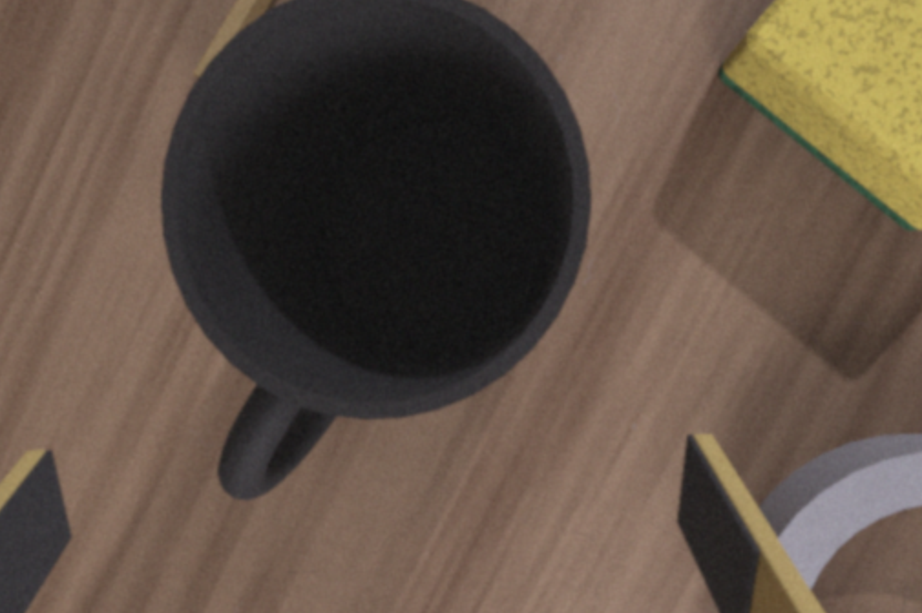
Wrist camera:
how far left-right is the roll of tape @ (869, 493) relative to the hand
(Unit: centimetres) Number only. Use signs: + is left.
Answer: -12.5
Estimate the vertical offset, in the end effector's frame, from the end-effector axis to the roll of tape. (Unit: centimetres) Number only. Use signs: + is up.
Answer: -4.4
Find: distance between gripper tips and the sponge. (Unit: centimetres) Number only.
Answer: 16.6
how far should the hand go to the side and up or down to be in front of the mug
(Unit: centimetres) Number only. Positive means left and up.
Answer: [0.7, 1.5]
Tell me whether the jaws would still fall short of the mug once pushed 20 cm along their axis.
Answer: Nope
